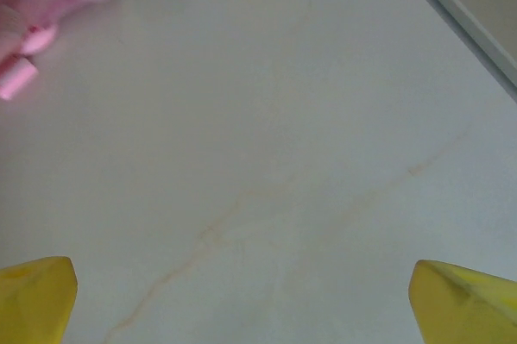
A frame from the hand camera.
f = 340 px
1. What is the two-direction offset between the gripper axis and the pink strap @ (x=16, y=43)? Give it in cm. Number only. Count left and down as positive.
(12.6, -4.5)
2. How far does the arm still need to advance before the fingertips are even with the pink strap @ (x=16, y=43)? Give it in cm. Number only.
12.4
